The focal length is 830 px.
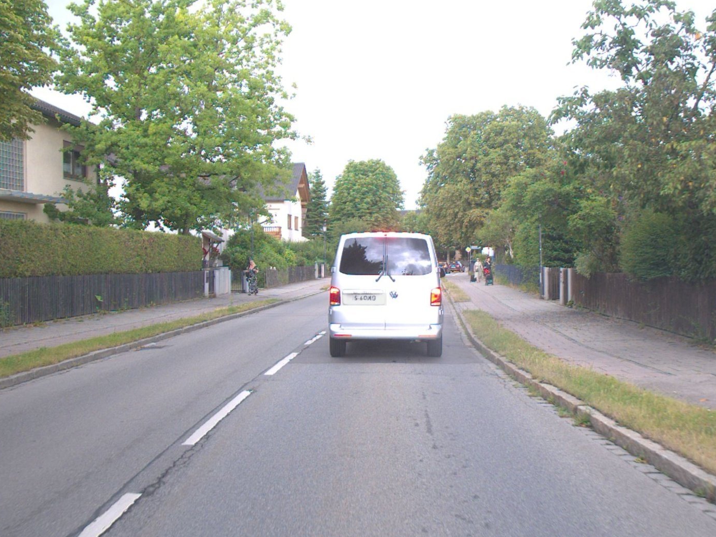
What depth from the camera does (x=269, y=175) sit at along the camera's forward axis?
109 ft

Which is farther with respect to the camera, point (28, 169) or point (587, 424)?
point (28, 169)

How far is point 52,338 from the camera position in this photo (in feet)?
55.5

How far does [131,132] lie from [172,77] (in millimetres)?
2457

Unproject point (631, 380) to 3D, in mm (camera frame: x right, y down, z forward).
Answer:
(3175, 1240, 9574)

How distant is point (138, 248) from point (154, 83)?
6588 mm

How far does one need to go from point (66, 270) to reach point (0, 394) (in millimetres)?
10727

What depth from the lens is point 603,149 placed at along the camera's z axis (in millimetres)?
12027

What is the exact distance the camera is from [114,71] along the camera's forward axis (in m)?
32.2

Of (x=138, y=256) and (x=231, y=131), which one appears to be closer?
(x=138, y=256)

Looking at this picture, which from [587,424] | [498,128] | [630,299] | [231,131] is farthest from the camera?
[498,128]

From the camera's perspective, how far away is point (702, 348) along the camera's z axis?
1245 cm

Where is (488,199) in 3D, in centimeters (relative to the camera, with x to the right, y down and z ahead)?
(1009, -511, 6404)

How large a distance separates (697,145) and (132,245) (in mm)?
18512

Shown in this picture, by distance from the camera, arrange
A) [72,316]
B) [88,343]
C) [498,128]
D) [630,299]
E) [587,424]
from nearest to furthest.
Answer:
1. [587,424]
2. [88,343]
3. [630,299]
4. [72,316]
5. [498,128]

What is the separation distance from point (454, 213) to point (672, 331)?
51129 mm

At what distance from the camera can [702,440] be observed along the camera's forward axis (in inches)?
250

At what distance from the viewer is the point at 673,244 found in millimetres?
15103

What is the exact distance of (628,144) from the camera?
40.9 ft

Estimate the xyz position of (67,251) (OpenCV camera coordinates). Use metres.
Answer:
(-7.16, -0.39, 20.82)

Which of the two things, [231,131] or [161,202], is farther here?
[231,131]

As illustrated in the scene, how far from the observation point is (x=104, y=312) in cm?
2314

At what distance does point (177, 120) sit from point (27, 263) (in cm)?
1280
